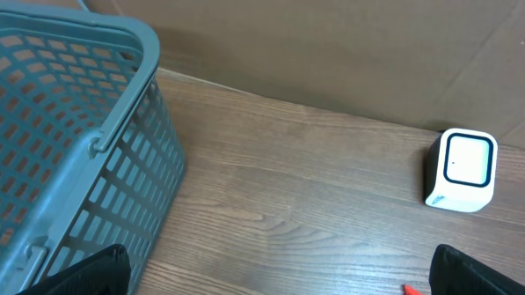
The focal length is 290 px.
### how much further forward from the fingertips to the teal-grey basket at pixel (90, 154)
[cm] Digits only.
17.9

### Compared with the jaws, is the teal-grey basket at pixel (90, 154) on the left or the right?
left

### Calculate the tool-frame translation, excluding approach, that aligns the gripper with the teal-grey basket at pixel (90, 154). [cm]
left by 18.1, down by 4.5

